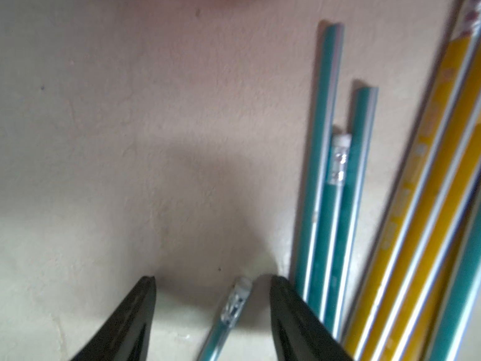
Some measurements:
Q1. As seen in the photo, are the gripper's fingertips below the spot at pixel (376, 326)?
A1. no

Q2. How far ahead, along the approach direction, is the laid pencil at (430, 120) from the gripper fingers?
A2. 1.8 centimetres

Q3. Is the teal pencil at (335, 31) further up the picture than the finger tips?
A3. yes

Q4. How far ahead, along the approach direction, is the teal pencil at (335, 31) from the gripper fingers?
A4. 3.2 centimetres

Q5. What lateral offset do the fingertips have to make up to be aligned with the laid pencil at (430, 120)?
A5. right: 8.3 centimetres

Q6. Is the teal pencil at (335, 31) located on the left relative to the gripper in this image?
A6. no

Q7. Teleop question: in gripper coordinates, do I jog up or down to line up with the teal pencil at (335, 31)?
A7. up

